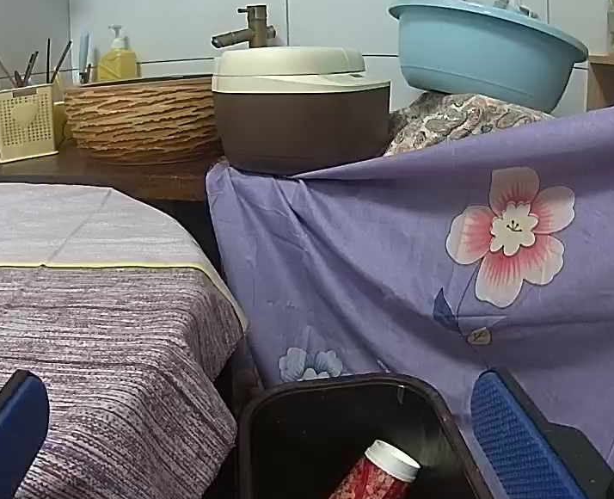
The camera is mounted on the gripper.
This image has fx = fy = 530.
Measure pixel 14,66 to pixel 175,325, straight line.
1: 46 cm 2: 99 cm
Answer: 2
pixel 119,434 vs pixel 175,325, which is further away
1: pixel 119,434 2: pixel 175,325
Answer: 2
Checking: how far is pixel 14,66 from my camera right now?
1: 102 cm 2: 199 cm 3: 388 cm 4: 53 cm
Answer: 1
